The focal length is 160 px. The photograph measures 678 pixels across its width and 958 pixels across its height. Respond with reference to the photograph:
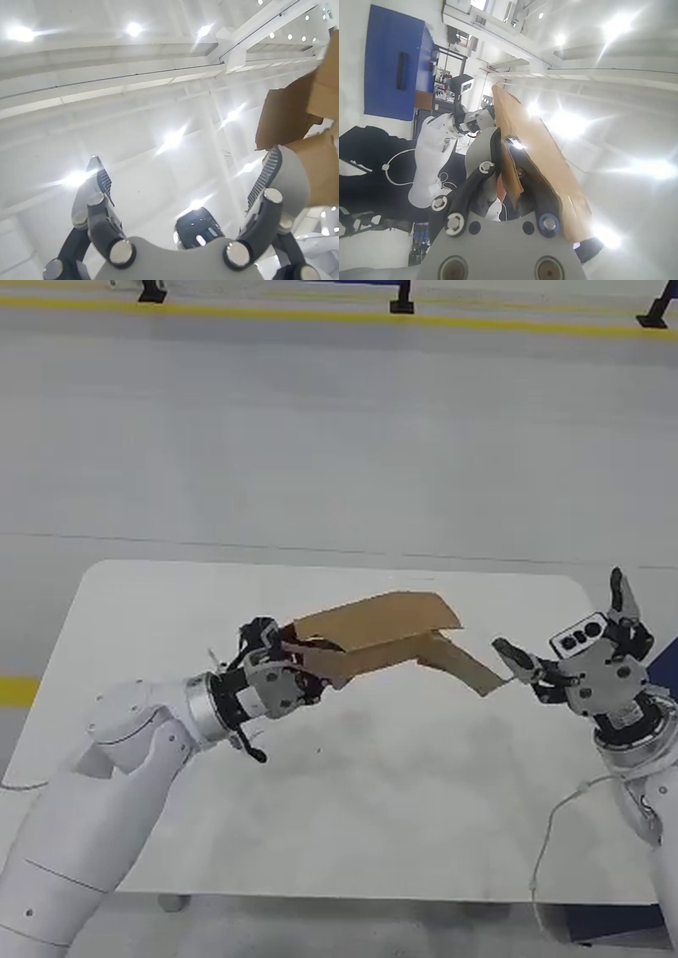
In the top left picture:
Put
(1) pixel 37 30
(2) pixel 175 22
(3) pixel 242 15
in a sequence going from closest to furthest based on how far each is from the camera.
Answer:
1. (1) pixel 37 30
2. (2) pixel 175 22
3. (3) pixel 242 15

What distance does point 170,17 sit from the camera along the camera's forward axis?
336.2 cm

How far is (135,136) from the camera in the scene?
10.630 ft

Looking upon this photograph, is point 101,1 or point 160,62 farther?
point 160,62

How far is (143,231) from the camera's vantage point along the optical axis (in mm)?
3124

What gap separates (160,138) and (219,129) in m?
1.658

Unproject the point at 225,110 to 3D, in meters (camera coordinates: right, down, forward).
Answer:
(1.613, -0.833, 4.328)

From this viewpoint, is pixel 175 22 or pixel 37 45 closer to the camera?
pixel 37 45

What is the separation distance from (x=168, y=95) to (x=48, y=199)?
3.045 m

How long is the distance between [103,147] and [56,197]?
113.2 cm

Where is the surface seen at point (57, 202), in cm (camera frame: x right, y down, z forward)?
(-185.2, 105.0, 261.8)

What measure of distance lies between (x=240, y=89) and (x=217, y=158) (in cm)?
224.7

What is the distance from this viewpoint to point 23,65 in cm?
243.7

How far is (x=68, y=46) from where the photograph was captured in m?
2.618

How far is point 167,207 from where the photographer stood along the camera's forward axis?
11.095 feet

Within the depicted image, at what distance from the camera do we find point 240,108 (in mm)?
4510

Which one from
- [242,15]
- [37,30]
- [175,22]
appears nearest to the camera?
[37,30]

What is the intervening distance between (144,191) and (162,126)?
142.0cm

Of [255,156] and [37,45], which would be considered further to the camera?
[255,156]

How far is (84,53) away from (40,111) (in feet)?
4.065

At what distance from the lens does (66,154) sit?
269.4cm

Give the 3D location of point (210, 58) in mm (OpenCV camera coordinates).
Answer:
(1227, -2312, 4424)

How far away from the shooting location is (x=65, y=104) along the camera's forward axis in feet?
8.908
